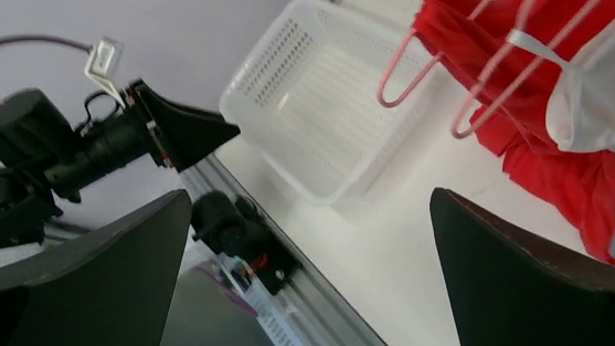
(1) What direction should the gripper shift laterally to get farther from the red cloth at column 580, row 182?
Solution: Left
(2) is the robot's hand on the left or right of the white cloth at column 606, row 101 in this shot?
Solution: Left
(3) On screen, must the white cloth at column 606, row 101 move down or up to reach the red cloth at column 580, row 182?
Solution: Down
